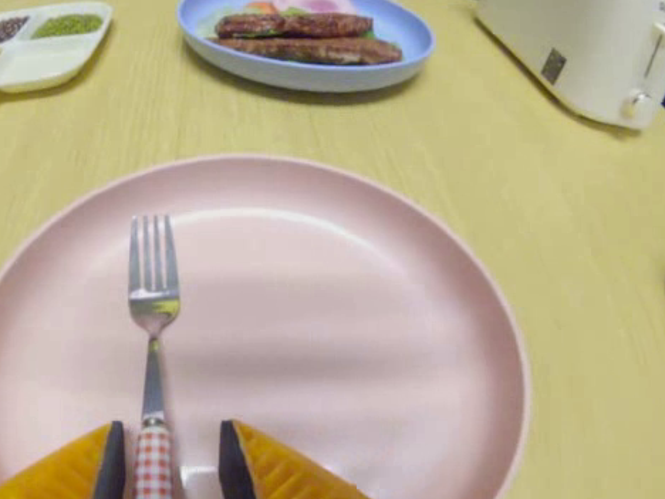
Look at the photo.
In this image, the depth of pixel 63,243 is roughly 15.8 cm.
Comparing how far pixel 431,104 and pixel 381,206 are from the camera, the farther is pixel 431,104.
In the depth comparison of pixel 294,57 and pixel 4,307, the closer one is pixel 4,307.
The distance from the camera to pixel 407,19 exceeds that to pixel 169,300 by 18.7 cm.
